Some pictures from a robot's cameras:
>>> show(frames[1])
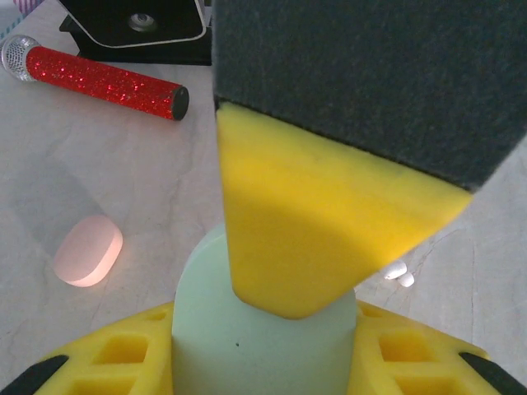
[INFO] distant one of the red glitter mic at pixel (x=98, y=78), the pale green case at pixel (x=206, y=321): The red glitter mic.
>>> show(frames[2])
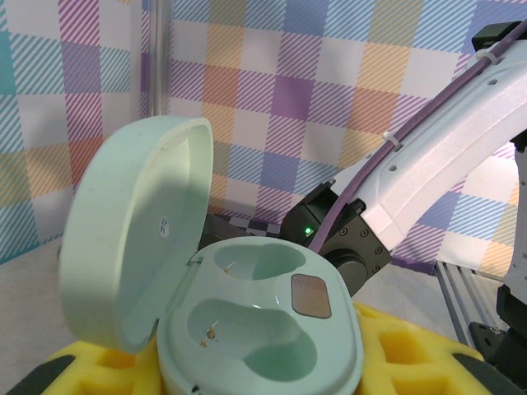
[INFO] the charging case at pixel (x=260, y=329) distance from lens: 6.5cm.
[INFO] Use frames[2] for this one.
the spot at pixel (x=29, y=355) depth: 37.1cm.
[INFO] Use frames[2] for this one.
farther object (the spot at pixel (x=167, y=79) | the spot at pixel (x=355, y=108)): The spot at pixel (x=167, y=79).
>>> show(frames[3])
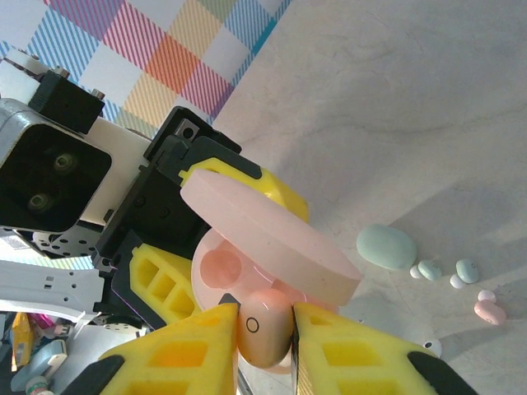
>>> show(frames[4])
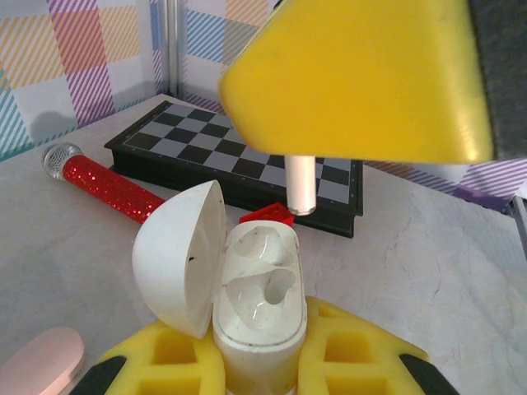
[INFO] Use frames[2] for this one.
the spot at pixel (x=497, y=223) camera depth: 67.1cm.
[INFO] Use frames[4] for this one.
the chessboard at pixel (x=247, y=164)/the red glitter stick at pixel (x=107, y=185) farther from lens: The chessboard.
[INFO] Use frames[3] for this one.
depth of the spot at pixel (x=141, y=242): 14.5cm.
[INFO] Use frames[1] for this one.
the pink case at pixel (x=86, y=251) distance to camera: 26.1cm.
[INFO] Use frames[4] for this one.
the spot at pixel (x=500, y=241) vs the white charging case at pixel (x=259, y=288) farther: The spot at pixel (x=500, y=241).
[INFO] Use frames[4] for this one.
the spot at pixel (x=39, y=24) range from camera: 45.9cm.
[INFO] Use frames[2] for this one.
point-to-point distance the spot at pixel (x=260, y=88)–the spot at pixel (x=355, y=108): 22.0cm.
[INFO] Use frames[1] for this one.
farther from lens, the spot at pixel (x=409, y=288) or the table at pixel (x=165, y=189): The table at pixel (x=165, y=189).
